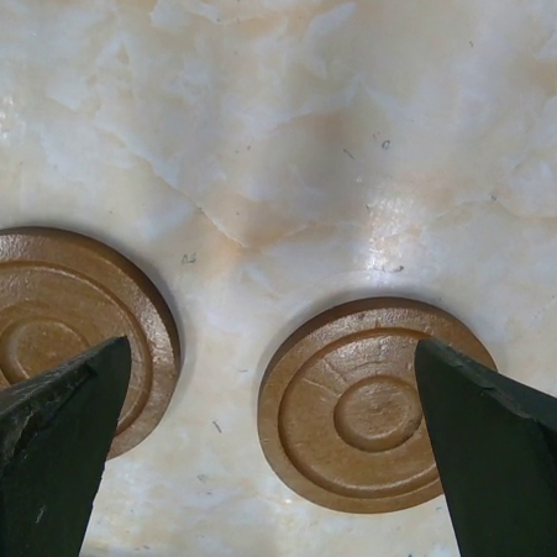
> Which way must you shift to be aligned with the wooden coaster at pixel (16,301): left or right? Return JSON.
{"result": "left"}
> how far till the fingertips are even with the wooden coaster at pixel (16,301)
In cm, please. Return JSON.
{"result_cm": 3.5}
